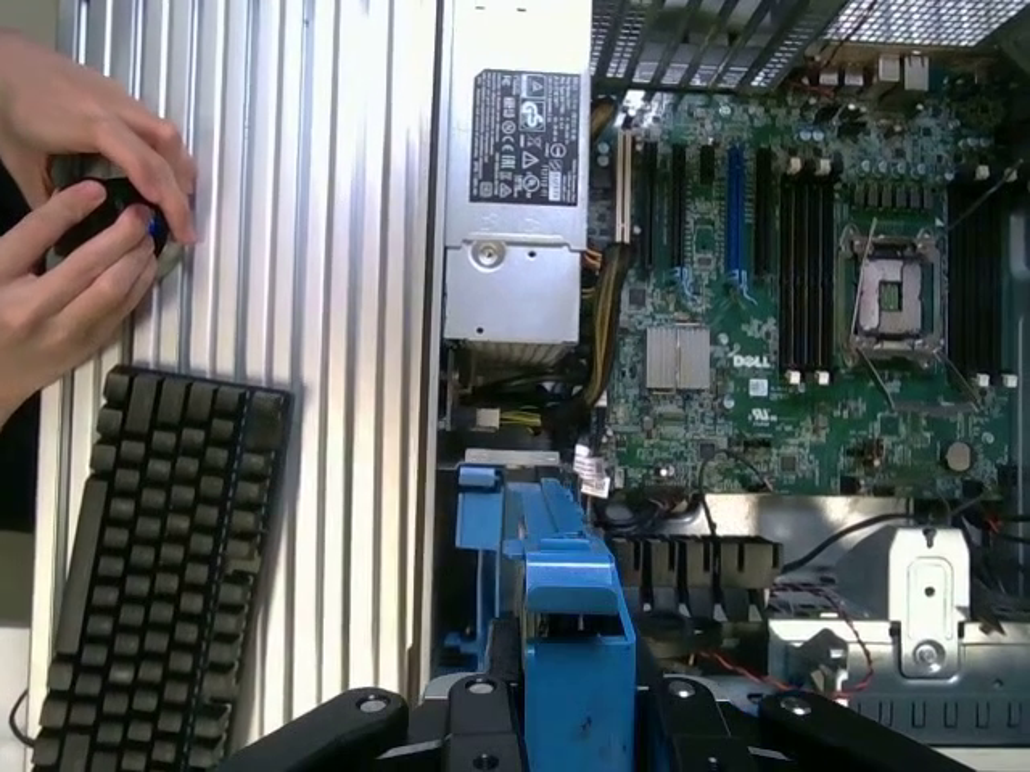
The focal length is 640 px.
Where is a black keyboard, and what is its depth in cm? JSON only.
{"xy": [187, 451], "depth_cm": 41.1}
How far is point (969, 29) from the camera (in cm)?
40.3
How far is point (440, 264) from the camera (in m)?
0.29
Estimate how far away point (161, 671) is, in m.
0.40
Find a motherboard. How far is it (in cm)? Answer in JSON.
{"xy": [813, 330], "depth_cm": 43.7}
